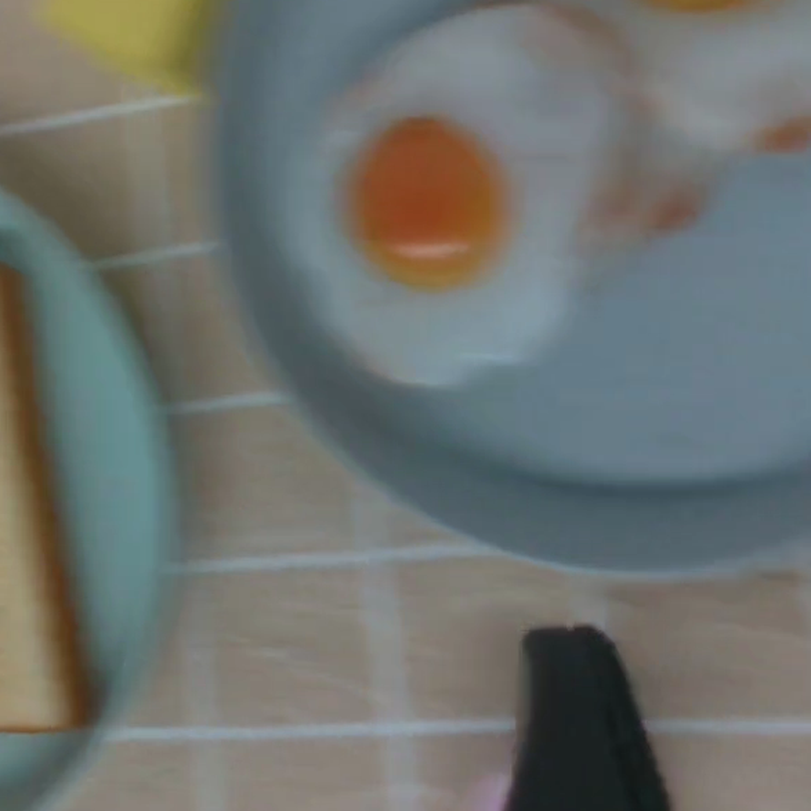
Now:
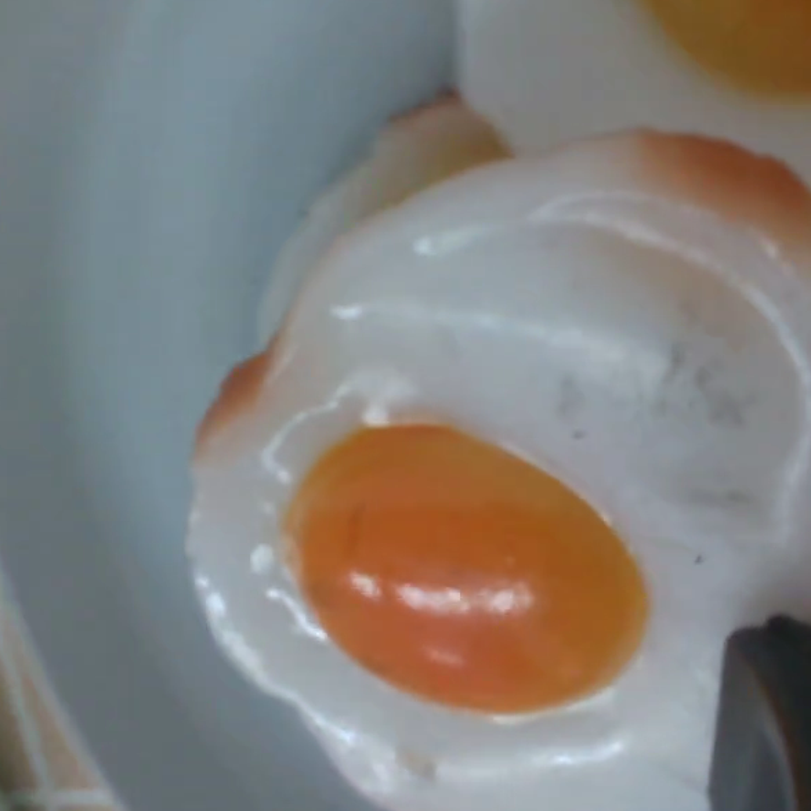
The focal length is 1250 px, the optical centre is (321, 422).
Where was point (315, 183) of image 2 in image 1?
[414, 17]
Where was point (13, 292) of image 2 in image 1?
[239, 58]
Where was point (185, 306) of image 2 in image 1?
[328, 83]
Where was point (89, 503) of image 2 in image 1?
[251, 188]
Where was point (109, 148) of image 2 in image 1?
out of view
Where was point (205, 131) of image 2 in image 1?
out of view
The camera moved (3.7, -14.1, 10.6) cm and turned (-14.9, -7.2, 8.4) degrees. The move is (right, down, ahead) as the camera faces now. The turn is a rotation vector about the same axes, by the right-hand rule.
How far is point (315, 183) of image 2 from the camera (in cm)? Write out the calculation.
Same point in image 1: (414, 17)
Lens distortion: small
Corrected for the turn = (414, 17) rotated by (14.9, 7.2, -8.4) degrees = (502, -419)
Disparity in y = -419 - 183 = -602 px
Pixels from centre = -419 - 422 = -841 px
Depth = (focal length * move down - pixels from centre * move ahead) / disparity = (1250 * (-14.1) - (-841) * 10.6) / (-602) = (-17625 - (-8914.6)) / (-602) = -8710.4 / (-602) = 14.5 cm
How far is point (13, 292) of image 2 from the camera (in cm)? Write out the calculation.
Same point in image 1: (239, 58)
Lens distortion: small
Corrected for the turn = (239, 58) rotated by (14.9, 7.2, -8.4) degrees = (312, -324)
Disparity in y = -324 - 292 = -616 px
Pixels from centre = -324 - 422 = -746 px
Depth = (focal length * move down - pixels from centre * move ahead) / disparity = (1250 * (-14.1) - (-746) * 10.6) / (-616) = (-17625 - (-7907.6)) / (-616) = -9717.4 / (-616) = 15.8 cm
